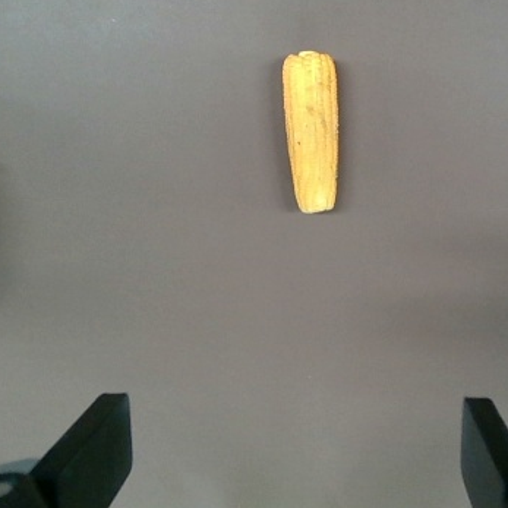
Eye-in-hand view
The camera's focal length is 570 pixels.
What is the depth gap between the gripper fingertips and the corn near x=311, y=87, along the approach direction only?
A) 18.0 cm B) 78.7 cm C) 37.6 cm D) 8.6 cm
C)
